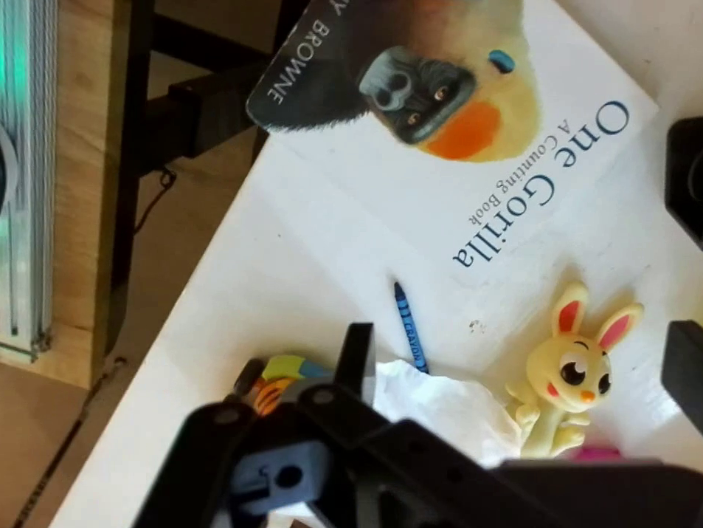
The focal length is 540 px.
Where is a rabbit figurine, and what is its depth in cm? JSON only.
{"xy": [563, 388], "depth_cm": 35.4}
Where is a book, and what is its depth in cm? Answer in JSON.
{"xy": [458, 105], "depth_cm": 30.8}
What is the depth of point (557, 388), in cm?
35.6
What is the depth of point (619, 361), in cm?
39.1
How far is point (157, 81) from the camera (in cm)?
124.0
